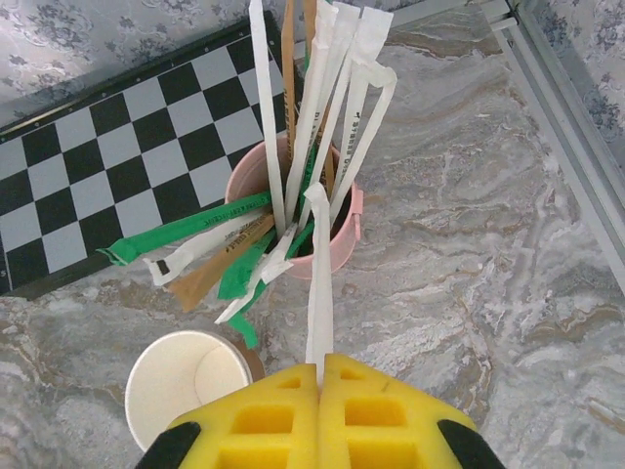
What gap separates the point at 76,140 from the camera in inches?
15.46

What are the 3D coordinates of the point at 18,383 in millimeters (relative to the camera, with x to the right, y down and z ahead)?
(-298, 150, 380)

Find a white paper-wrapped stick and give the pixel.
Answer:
[319, 283]

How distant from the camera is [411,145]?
0.393 m

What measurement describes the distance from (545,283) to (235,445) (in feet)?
1.194

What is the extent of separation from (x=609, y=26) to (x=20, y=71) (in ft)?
1.948

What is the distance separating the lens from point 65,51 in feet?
1.251

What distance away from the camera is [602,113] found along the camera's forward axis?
0.404m

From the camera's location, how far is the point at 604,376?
322 mm

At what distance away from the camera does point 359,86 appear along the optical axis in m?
0.204

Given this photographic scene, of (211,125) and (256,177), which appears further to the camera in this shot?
(211,125)

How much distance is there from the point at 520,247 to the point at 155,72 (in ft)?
1.339

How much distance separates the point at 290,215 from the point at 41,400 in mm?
330

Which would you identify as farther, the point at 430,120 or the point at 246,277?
the point at 430,120

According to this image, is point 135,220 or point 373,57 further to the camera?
point 135,220

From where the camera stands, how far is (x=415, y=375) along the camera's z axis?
340 mm

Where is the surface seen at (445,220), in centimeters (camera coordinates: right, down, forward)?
(12.8, -1.4, 37.0)

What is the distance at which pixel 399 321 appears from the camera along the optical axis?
353 mm
